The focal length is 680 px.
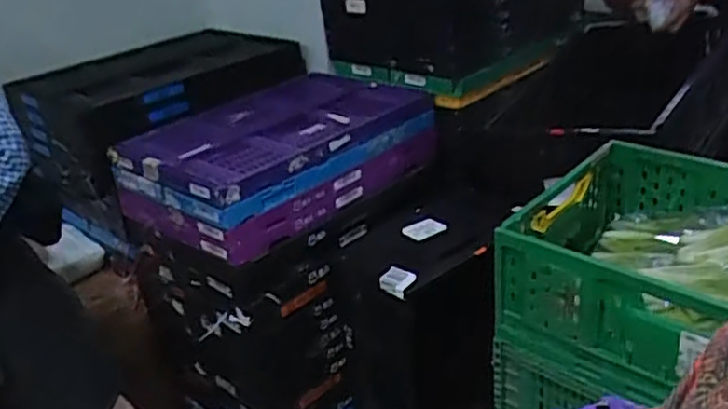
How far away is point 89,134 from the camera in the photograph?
1.300 metres

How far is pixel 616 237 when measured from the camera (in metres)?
1.196

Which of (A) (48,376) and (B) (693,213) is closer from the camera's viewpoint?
(A) (48,376)

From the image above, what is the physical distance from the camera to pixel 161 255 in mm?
1338

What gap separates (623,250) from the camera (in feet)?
3.830

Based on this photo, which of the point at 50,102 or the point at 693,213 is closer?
the point at 693,213

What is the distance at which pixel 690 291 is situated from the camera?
0.923 m

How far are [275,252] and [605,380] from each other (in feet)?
1.938

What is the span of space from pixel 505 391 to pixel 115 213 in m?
0.829

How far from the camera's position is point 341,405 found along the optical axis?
4.454 feet

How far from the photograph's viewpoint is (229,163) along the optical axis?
121.1 centimetres

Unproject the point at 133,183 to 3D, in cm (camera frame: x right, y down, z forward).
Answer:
(-42.8, -4.0, 127.1)

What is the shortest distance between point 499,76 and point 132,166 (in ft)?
2.709

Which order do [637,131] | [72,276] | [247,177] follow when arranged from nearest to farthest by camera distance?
[247,177] → [637,131] → [72,276]

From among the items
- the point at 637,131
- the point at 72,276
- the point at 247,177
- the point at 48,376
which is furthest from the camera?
the point at 72,276

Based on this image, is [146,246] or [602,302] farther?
[146,246]

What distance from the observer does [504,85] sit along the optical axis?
1.560m

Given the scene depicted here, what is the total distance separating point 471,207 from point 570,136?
0.253 meters

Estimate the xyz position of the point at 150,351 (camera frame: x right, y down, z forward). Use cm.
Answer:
(-45.1, 31.1, 144.1)

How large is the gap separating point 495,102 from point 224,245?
0.739 metres

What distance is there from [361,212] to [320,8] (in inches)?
17.11

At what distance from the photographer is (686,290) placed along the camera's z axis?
922mm

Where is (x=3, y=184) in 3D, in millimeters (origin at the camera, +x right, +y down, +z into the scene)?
(-422, -23, 801)
